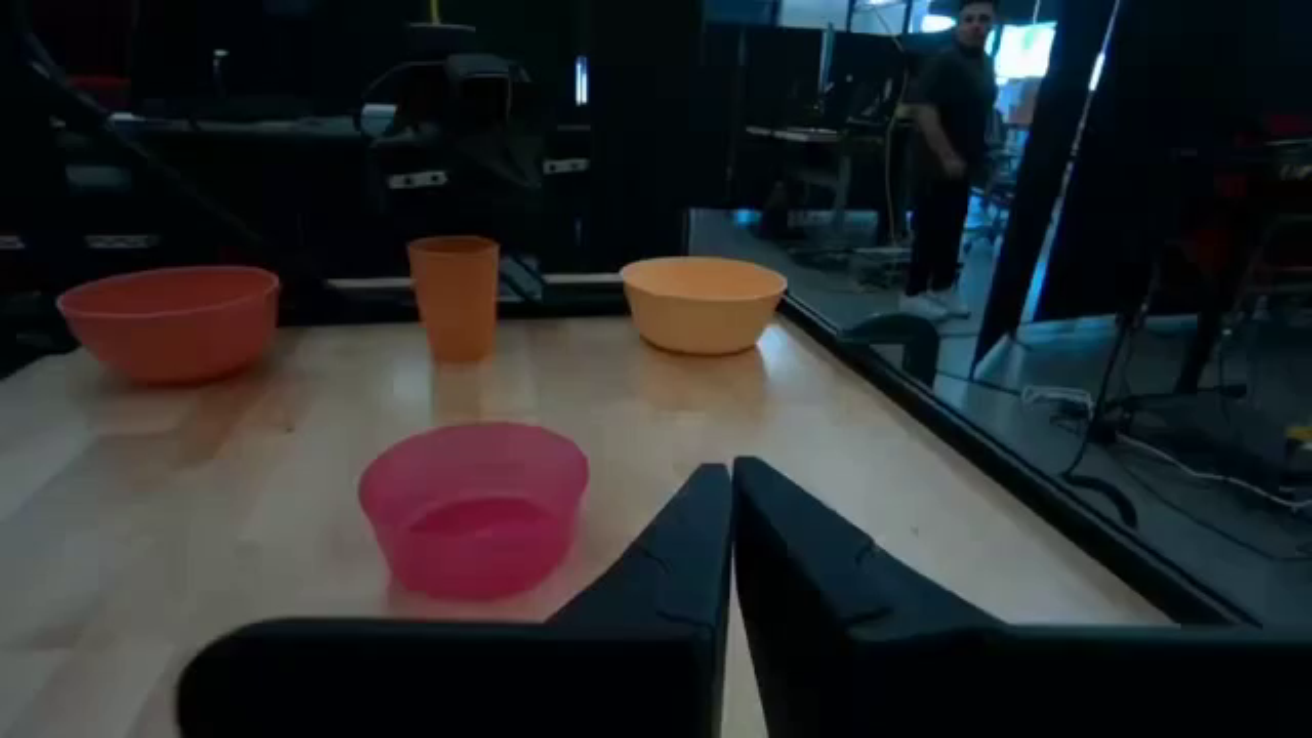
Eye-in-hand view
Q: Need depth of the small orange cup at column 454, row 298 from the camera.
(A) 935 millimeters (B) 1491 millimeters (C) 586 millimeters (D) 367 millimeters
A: C
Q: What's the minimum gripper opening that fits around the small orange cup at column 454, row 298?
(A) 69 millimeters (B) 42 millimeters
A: A
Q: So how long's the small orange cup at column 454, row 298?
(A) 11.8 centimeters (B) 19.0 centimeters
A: A
